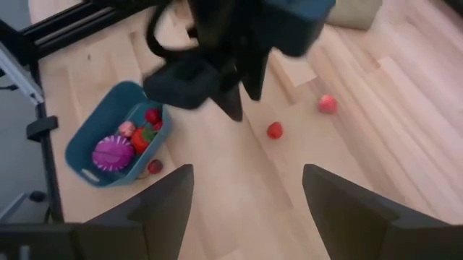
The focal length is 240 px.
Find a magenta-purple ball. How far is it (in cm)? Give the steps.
Location: (113, 154)
Opposite edges: (96, 165), (128, 142)
Span in the image = sqrt((128 - 96)^2 + (165 - 142)^2) = 39 px
True span ≈ 5.6 cm
Depth = focal length * true span / span in the image = 240 * 5.6 / 39 = 34.5 cm
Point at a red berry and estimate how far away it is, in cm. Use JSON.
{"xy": [275, 128], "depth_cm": 35.4}
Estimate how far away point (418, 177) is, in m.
0.320
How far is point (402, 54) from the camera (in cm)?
37.8
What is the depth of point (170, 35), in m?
0.458
